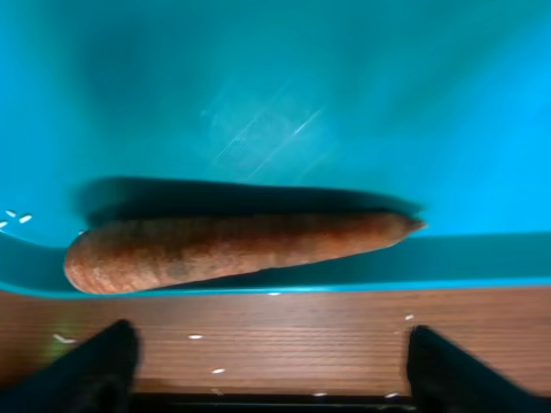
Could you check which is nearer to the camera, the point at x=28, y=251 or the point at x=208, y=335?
The point at x=28, y=251.
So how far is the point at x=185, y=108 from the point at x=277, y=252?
55 mm.
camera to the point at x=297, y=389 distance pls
246 mm.
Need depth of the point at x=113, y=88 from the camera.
109 mm.
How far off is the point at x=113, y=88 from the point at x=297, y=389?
217 mm.
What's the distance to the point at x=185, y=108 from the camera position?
113 mm.
